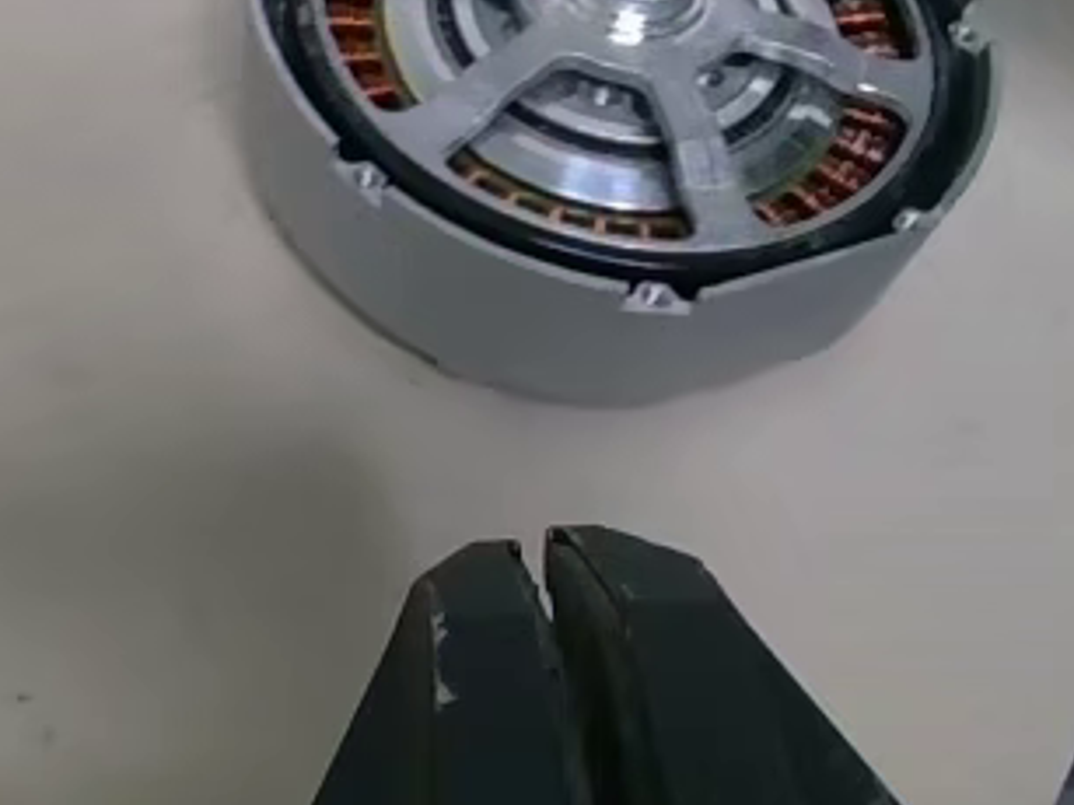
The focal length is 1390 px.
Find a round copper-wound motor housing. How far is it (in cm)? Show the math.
Position in the image: (578, 134)
Opposite edges: (261, 73), (992, 85)
Span in the image = √((992 − 261)² + (85 − 73)²) = 731 px
True span ≈ 8.9 cm
Depth = focal length × true span / span in the image = 1390 × 8.9 / 731 = 16.9 cm
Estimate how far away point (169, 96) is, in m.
0.178
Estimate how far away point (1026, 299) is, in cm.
18.6
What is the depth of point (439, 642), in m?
0.080
